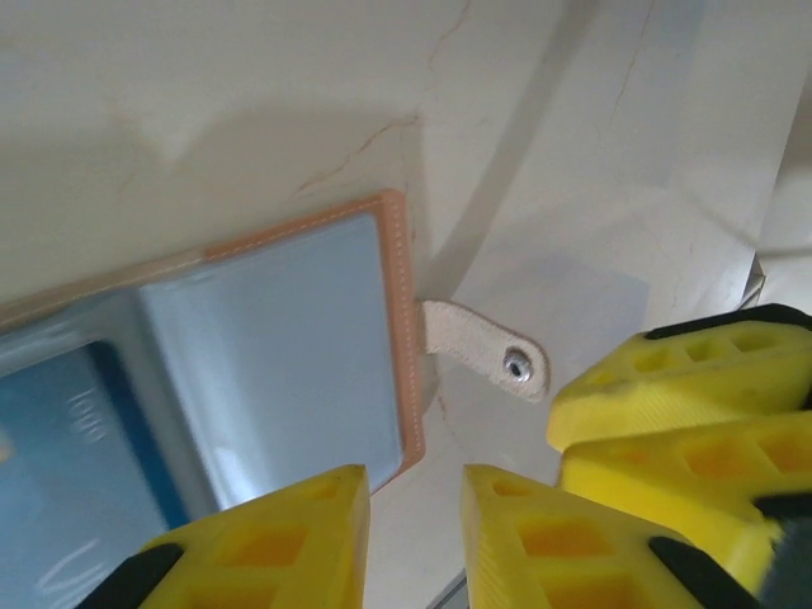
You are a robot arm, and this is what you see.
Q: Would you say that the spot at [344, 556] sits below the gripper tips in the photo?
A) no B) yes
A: B
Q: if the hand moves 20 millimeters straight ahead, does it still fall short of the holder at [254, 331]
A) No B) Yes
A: B
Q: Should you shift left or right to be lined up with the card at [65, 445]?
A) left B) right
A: A
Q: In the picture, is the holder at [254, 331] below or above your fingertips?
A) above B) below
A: A
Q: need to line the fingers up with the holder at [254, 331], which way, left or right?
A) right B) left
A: B
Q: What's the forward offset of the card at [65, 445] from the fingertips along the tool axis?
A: 0.2 inches
